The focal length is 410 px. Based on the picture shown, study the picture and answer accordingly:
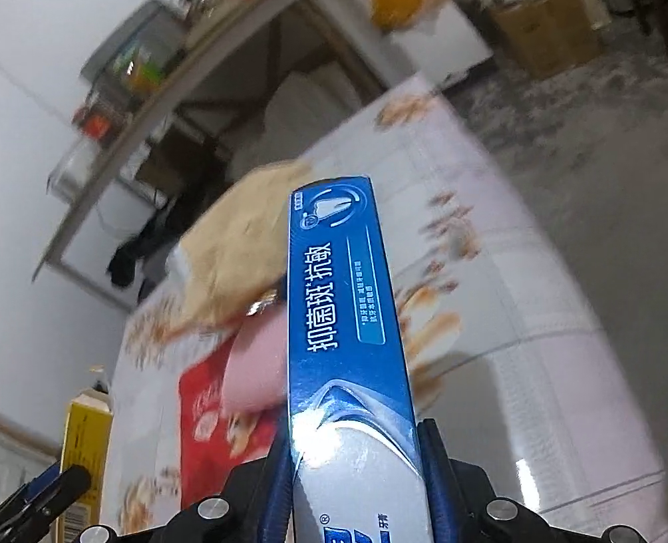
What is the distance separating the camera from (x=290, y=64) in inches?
62.80

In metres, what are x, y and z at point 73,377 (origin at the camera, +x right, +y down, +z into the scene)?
(-1.124, 0.403, 1.451)

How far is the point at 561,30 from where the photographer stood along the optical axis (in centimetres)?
101.7

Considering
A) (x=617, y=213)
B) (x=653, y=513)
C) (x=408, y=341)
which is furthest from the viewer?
(x=617, y=213)

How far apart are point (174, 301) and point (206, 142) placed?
157.1 centimetres

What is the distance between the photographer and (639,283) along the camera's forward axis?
60.5 cm

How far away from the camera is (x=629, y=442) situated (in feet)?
0.506

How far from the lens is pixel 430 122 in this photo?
0.438 m

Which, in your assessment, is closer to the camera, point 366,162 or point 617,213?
point 366,162

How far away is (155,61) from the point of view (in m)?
0.754

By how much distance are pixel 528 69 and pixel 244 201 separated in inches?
50.60

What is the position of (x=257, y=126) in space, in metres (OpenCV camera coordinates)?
(-0.272, -0.515, 1.368)

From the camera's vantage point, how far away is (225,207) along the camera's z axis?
1.277 ft

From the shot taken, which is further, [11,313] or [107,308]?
[107,308]

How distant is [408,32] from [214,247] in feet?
4.684

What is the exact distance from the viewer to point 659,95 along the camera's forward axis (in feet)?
2.623

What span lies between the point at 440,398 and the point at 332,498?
0.149 m
